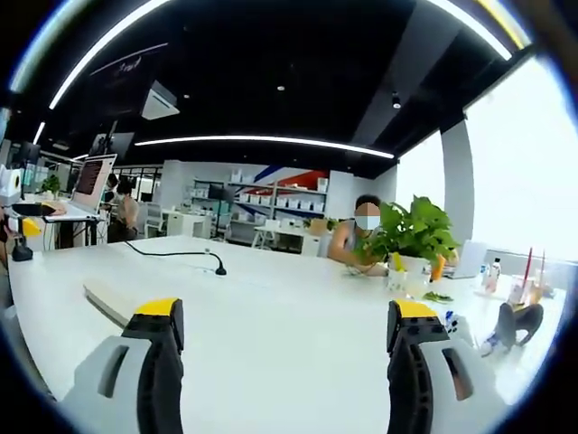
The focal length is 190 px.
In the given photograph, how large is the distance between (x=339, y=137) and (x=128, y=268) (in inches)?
162.54

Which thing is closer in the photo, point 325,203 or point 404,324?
point 404,324

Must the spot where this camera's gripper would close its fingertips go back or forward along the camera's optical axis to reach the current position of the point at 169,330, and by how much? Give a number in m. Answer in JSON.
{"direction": "back", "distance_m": 0.061}

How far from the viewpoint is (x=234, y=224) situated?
5182mm

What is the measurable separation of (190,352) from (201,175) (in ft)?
19.19

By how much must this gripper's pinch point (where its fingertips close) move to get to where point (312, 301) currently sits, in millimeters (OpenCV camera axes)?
(55, 168, 339)

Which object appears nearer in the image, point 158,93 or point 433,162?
point 158,93

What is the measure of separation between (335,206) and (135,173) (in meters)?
6.55

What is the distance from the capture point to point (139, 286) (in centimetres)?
33.5

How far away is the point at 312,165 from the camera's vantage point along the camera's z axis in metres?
5.36

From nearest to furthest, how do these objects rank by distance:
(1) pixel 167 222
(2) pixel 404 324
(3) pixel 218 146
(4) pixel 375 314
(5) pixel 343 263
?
(2) pixel 404 324 → (4) pixel 375 314 → (5) pixel 343 263 → (1) pixel 167 222 → (3) pixel 218 146

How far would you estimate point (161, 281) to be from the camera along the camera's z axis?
40.2 cm

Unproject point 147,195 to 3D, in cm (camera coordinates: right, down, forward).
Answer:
(-439.3, -66.9, 482.1)

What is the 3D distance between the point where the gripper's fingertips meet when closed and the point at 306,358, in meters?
0.19

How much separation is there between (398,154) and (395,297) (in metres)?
4.17

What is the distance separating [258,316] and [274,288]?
0.18 meters

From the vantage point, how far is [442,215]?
21.96 inches

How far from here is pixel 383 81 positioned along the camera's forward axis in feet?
5.75

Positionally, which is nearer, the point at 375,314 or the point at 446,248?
the point at 375,314

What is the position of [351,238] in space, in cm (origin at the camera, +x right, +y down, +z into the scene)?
(48.9, 16.1, 137.8)

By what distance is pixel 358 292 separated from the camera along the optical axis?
553mm

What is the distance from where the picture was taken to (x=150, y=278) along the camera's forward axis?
395 mm

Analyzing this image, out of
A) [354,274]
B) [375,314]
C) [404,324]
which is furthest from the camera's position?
[354,274]

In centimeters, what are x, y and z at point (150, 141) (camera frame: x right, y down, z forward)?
(-351.6, -194.2, 369.6)

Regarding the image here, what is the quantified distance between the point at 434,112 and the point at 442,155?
2.391ft

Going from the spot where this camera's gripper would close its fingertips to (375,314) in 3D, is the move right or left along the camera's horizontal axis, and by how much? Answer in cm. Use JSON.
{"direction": "right", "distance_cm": 20.9}

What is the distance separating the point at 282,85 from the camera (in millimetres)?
2273
